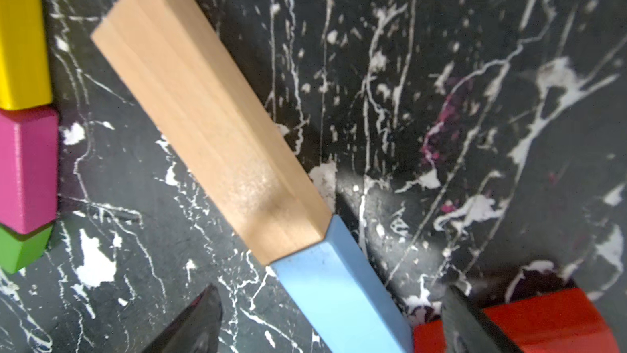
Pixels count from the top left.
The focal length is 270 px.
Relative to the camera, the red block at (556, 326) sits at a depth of 85 millimetres.
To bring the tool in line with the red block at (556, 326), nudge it right.
